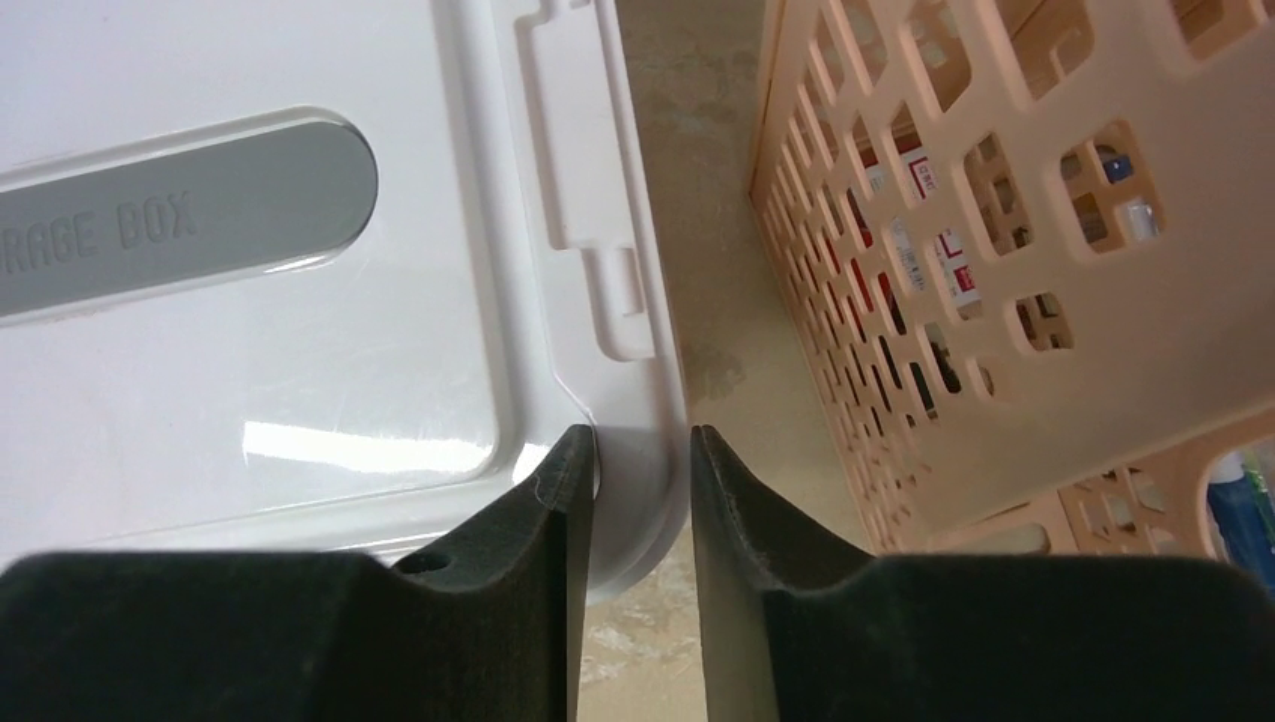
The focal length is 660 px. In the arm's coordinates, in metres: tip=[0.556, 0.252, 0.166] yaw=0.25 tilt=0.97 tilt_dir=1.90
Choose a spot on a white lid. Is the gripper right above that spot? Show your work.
White lid: pixel (307, 402)
Where the gripper would land: (642, 438)
Error right in the picture ≈ -0.082 m
Error up in the picture ≈ 0.009 m
Picture right, in the arm's axes = (cos(yaw), sin(yaw)) = (cos(0.25), sin(0.25)) = (0.969, 0.247)
Picture up, in the arm's axes = (-sin(yaw), cos(yaw)) = (-0.247, 0.969)
Move = error right · picture right + error up · picture up = -0.082 · (0.969, 0.247) + 0.009 · (-0.247, 0.969) = (-0.082, -0.012) m
Target = tip + move = (0.556, 0.252) + (-0.082, -0.012) = (0.474, 0.240) m
Distance to move = √((-0.082)² + (-0.012)²) = 0.083 m
Lined up (within 0.02 m)? 0.083 ≥ 0.02, so no
